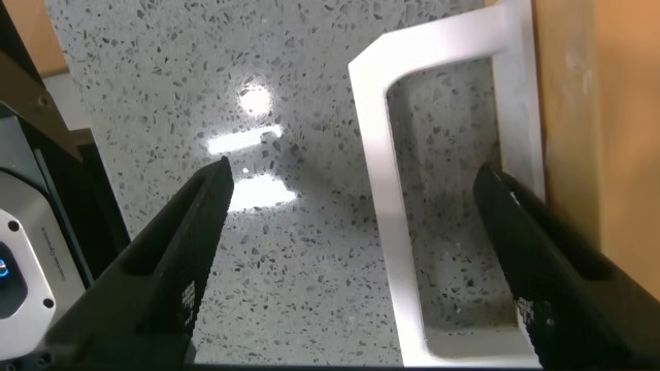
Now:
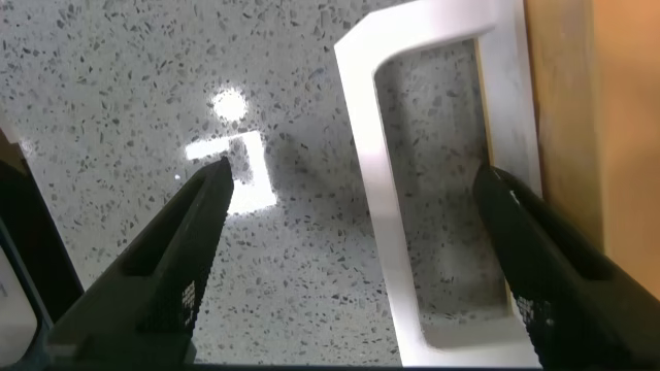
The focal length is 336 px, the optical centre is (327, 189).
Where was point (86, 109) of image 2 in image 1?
[159, 100]
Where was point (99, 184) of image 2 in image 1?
[167, 175]
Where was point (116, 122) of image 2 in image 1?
[187, 113]
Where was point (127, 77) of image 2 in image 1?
[202, 68]
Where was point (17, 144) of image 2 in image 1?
[88, 133]
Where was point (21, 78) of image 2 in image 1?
[98, 68]
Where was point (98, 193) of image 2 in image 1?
[165, 184]
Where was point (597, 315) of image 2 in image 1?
on the gripper
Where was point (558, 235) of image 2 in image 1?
on the gripper
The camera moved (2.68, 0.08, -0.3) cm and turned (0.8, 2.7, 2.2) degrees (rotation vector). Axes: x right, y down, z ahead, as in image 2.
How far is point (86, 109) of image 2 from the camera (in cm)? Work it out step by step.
Same point in image 1: (159, 100)
Lens distortion: small
Without the rotation = (159, 100) rotated by (-0.8, -2.7, -2.2) degrees = (136, 110)
Parallax in x = 136 - 86 = 50 px
Pixels from centre = 136 - 327 = -191 px
Depth = (focal length * move right - pixels from centre * move ahead) / parallax = (336 * 2.68 - (-191) * (-0.3)) / 50 = (900.48 - 57.3) / 50 = 843.18 / 50 = 16.9 cm
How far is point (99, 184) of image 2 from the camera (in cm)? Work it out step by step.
Same point in image 1: (167, 175)
Lens distortion: small
Without the rotation = (167, 175) rotated by (-0.8, -2.7, -2.2) degrees = (147, 186)
Parallax in x = 147 - 99 = 48 px
Pixels from centre = 147 - 327 = -180 px
Depth = (focal length * move right - pixels from centre * move ahead) / parallax = (336 * 2.68 - (-180) * (-0.3)) / 48 = (900.48 - 54) / 48 = 846.48 / 48 = 17.6 cm
